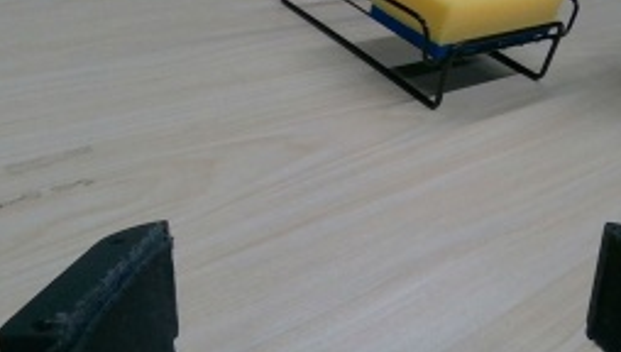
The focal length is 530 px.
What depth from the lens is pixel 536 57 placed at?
0.42 m

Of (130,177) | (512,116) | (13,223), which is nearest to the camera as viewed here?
(13,223)

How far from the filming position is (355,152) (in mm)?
297

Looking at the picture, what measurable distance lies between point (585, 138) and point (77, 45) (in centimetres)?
33.8

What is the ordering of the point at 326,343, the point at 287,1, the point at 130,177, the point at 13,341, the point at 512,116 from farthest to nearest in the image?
the point at 287,1 > the point at 512,116 > the point at 130,177 > the point at 326,343 > the point at 13,341

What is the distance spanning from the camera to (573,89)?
38.3 centimetres

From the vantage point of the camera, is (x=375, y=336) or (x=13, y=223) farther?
(x=13, y=223)

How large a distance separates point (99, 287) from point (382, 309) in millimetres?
154

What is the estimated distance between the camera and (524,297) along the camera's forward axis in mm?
221

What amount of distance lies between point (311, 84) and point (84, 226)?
0.17 metres

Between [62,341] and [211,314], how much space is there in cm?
14.3

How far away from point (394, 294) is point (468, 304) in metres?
0.03

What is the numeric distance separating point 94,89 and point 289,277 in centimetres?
18.4

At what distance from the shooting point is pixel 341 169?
28.2 centimetres

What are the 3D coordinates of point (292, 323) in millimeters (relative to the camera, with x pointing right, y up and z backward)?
(-7, -57, -202)

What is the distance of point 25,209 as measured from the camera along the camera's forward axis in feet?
0.79

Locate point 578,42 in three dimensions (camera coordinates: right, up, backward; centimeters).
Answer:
(23.0, 11.4, -45.2)

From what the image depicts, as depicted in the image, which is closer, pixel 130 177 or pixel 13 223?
pixel 13 223

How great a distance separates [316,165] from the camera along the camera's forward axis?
0.933 feet

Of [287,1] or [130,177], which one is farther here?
[287,1]

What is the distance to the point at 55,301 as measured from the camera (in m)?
0.07

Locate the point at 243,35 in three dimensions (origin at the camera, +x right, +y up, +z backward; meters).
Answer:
(-0.049, 0.103, -0.403)

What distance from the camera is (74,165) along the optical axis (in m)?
0.27
